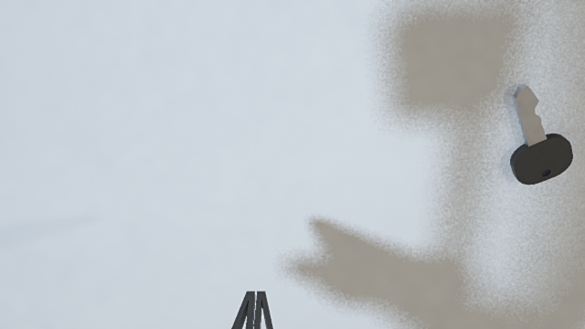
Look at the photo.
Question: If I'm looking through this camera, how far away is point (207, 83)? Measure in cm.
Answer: That's 12.9 cm.

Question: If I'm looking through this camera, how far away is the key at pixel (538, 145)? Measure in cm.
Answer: Approximately 14.4 cm.

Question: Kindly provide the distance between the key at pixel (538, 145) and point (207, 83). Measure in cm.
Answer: It's about 13.5 cm.

